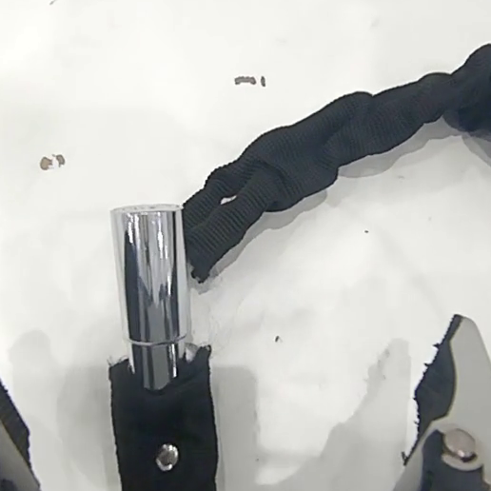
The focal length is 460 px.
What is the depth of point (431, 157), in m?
0.162
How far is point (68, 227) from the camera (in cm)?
16.1
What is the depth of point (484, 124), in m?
0.155
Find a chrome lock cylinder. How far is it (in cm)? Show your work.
Position in the image: (148, 268)
Opposite edges: (146, 206), (164, 387)
Apparent span = sqrt((164 - 146)^2 + (387 - 206)^2) = 182 px
Actual span ≈ 4.7 cm
Distance = focal length * actual span / apparent span = 460 * 4.7 / 182 = 11.9 cm
